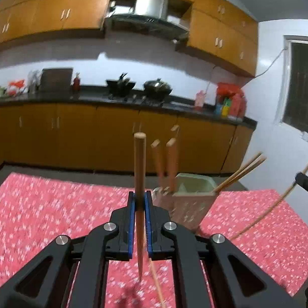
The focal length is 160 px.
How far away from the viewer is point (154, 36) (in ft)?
4.938

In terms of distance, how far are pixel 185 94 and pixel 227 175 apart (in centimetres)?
124.8

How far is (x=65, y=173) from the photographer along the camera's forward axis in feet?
4.616

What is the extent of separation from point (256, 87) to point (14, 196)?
2.536m

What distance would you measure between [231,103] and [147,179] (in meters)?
1.462

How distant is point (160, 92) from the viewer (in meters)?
1.527

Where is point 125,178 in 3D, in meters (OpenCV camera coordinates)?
(-0.292, 0.255, 1.582)

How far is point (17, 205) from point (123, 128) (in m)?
1.165

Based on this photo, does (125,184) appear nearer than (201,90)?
Yes

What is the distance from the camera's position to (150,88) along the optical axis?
151.3 centimetres

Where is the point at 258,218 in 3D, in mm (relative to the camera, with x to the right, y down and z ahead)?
(390, 231, 442)

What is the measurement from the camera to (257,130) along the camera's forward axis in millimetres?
1734

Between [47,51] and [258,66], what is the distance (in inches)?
109.81

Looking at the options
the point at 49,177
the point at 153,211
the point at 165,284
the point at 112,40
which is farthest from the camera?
the point at 112,40

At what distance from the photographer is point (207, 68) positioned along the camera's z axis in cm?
184.8

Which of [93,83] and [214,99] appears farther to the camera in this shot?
[214,99]

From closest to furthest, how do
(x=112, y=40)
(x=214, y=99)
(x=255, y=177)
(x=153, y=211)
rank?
(x=153, y=211), (x=112, y=40), (x=255, y=177), (x=214, y=99)

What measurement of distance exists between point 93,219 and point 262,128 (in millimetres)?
2103

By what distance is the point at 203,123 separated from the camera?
1557mm

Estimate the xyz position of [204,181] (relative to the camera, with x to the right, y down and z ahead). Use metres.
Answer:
(0.115, 0.061, 0.339)

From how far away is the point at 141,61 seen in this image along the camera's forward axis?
64.38 inches

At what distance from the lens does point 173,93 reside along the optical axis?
1.904 meters

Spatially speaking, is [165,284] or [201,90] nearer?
[165,284]
